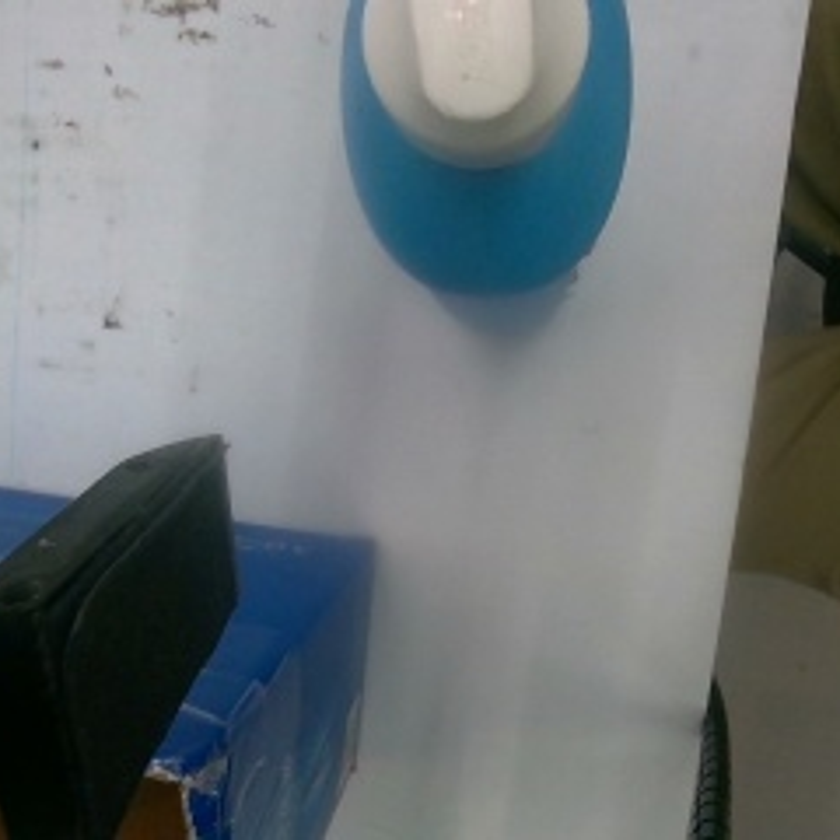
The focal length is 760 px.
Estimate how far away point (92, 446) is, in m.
0.311
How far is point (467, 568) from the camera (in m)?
0.307
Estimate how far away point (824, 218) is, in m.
0.478
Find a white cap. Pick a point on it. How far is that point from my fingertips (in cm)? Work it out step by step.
Where the fingertips would meet: at (537, 471), depth: about 11.4 cm
White cap: at (474, 61), depth: about 9.7 cm
Forward = object depth - fingertip depth = 9.7 - 11.4 = -1.7 cm
Right of the fingertips: about -0.9 cm
Down from the fingertips: about -5.4 cm
Distance = sqrt(forward^2 + right^2 + down^2) = sqrt((-1.7)^2 + (-0.9)^2 + (-5.4)^2) = 5.7 cm
